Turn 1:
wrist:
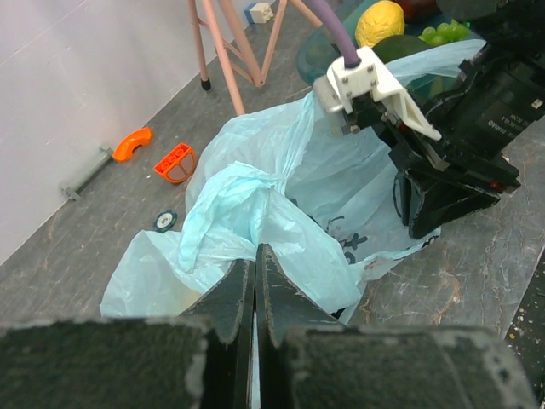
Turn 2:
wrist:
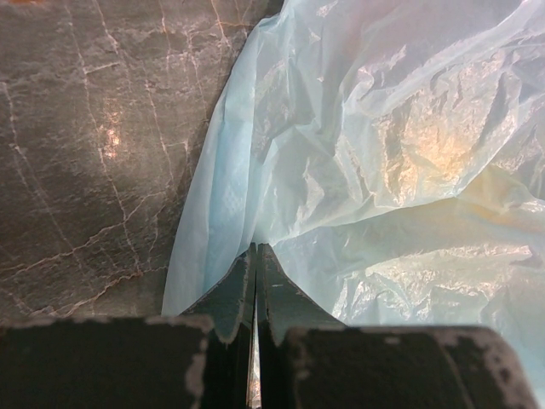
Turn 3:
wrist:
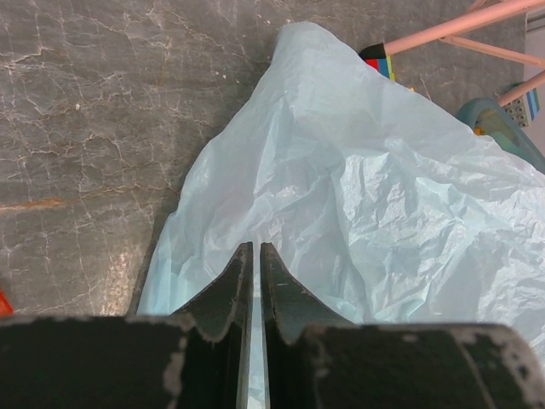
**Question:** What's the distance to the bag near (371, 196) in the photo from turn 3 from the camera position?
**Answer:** 8.5 in

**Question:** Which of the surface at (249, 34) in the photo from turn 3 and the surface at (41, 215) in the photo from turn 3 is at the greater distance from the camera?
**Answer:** the surface at (249, 34) in the photo from turn 3

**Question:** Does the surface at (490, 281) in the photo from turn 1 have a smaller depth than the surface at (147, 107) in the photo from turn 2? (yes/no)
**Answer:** no

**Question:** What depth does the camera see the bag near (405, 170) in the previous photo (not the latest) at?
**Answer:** 6.6 in

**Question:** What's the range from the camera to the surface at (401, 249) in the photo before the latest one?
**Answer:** 7.0 in

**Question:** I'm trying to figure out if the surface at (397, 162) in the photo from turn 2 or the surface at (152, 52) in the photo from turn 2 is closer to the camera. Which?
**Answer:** the surface at (152, 52) in the photo from turn 2

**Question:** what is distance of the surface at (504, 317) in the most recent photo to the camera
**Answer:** 8.9 in

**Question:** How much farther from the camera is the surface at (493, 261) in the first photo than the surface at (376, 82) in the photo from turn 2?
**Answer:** 7.5 in

